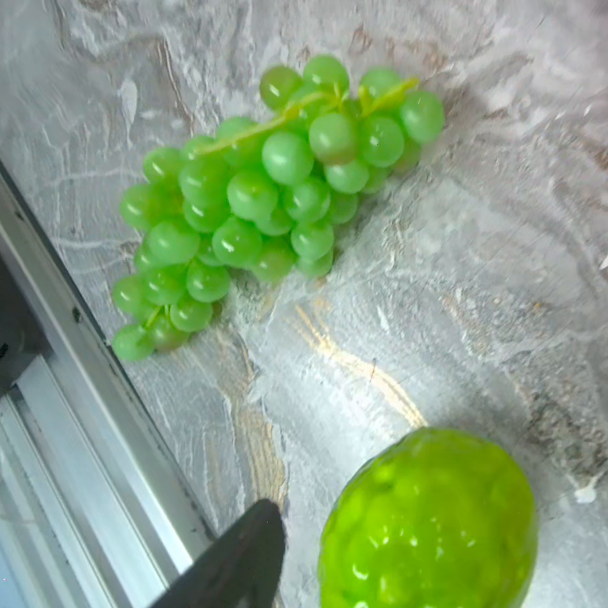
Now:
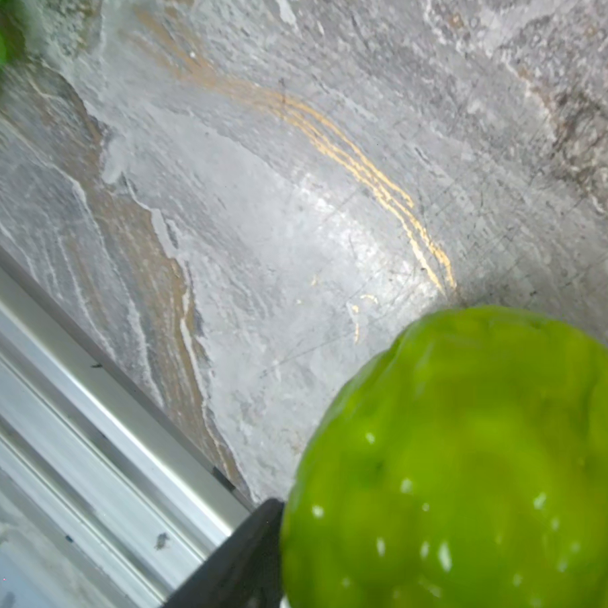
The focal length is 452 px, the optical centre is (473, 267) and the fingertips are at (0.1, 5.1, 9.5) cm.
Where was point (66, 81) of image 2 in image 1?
[240, 337]
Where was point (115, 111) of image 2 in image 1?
[267, 360]
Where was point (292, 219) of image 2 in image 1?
[366, 444]
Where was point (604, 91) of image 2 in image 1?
[559, 396]
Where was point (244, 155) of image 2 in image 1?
[343, 399]
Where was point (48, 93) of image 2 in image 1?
[226, 342]
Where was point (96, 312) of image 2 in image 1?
[213, 489]
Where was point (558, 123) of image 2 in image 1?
[533, 409]
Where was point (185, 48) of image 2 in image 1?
[320, 331]
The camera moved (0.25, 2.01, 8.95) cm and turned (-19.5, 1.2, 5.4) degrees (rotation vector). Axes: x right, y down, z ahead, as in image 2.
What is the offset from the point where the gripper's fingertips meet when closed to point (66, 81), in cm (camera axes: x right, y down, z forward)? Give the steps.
In image 1: (240, 337)
Lens distortion: small
With the camera's turn undone = (240, 337) rotated by (19.5, -1.2, -5.4) degrees = (229, 204)
Parallax in x = 229 - 66 = 163 px
Pixels from centre = 229 - 473 = -244 px
Depth = (focal length * move right - pixels from centre * move ahead) / parallax = (452 * 0.25 - (-244) * 8.95) / 163 = (113 - (-2183.8)) / 163 = 2296.8 / 163 = 14.1 cm
Right of the camera ~ -12.7 cm
Down from the camera ~ -5.4 cm
Offset = (right, down, depth) - fingertips = (-12.7, -5.4, 14.1) - (0.1, 5.1, 9.5) = (-12.8, -10.5, 4.6) cm
Between the fingers? no
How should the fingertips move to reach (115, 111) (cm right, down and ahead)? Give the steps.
In image 1: (267, 360)
Lens distortion: small
With the camera's turn undone = (267, 360) rotated by (19.5, -1.2, -5.4) degrees = (262, 224)
Parallax in x = 262 - 115 = 147 px
Pixels from centre = 262 - 473 = -211 px
Depth = (focal length * move right - pixels from centre * move ahead) / parallax = (452 * 0.25 - (-211) * 8.95) / 147 = (113 - (-1888.45)) / 147 = 2001.45 / 147 = 13.6 cm
Right of the camera ~ -10.8 cm
Down from the camera ~ -4.4 cm
Offset = (right, down, depth) - fingertips = (-10.8, -4.4, 13.6) - (0.1, 5.1, 9.5) = (-10.9, -9.5, 4.1) cm
Between the fingers? no
